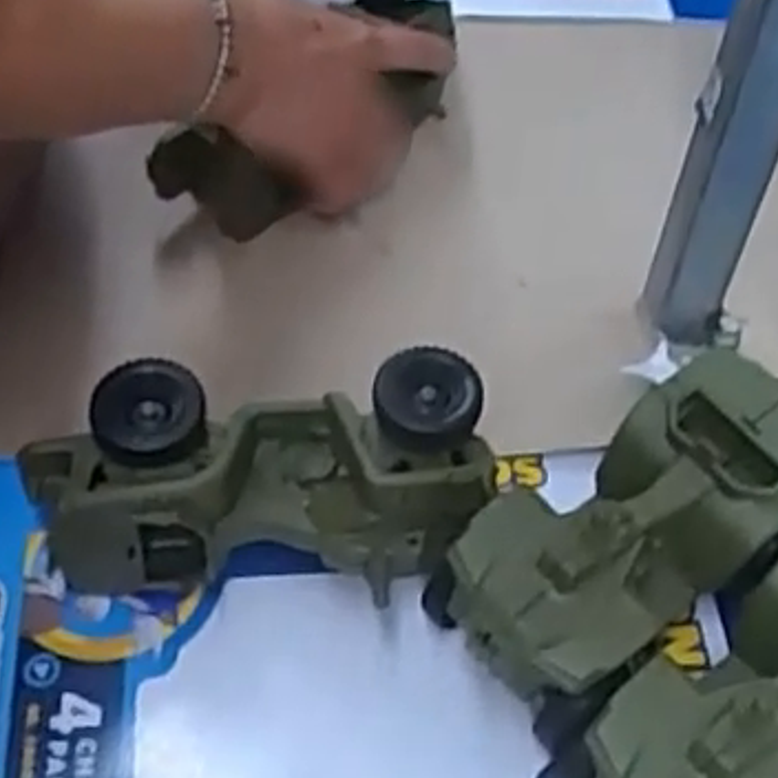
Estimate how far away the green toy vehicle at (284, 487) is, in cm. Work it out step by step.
Edges: (25, 493), (497, 471)
Actual size ≈ 19.6 cm
Size in pixels = √((497 − 25)² + (493 − 471)²) = 473 px
Focal length ≈ 1320 px
Depth = focal length × actual size / size in pixels = 1320 × 19.6 / 473 = 54.7 cm
